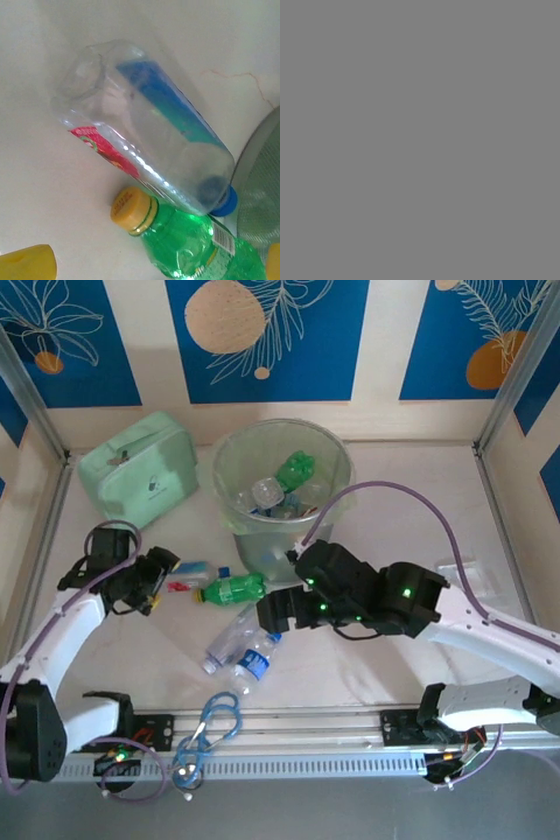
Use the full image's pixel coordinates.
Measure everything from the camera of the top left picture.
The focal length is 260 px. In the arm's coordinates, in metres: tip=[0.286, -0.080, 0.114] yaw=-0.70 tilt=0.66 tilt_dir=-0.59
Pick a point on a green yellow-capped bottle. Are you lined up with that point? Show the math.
Green yellow-capped bottle: at (199, 247)
Where the gripper would land if it went straight down: (64, 171)
Error right in the picture: about 0.071 m
Error up in the picture: about -0.062 m
Picture right, in the arm's axes = (cos(yaw), sin(yaw)) = (cos(-0.70), sin(-0.70)) = (0.765, -0.644)
Picture up, in the arm's axes = (-sin(yaw), cos(yaw)) = (0.644, 0.765)
Move = error right * picture right + error up * picture up = 0.071 * (0.765, -0.644) + (-0.062) * (0.644, 0.765) = (0.014, -0.093) m
Target = tip + move = (0.286, -0.080) + (0.014, -0.093) = (0.300, -0.173) m
Distance to move = sqrt(0.014^2 + (-0.093)^2) = 0.094 m
Lined up (within 0.02 m)? 0.094 >= 0.02, so no
